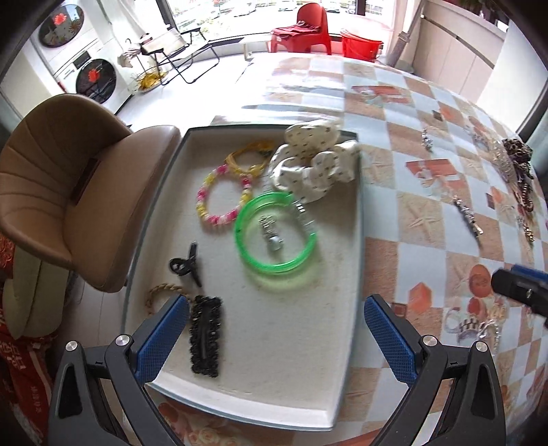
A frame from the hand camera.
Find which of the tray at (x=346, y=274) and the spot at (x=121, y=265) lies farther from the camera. The spot at (x=121, y=265).
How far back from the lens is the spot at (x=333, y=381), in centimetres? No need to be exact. Around 15cm.
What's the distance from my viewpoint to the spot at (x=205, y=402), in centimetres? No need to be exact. Around 14cm.
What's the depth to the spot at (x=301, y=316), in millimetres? Around 178mm.
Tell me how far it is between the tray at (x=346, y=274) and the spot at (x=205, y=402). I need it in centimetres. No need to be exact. Around 18cm.
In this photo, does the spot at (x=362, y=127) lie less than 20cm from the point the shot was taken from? No.
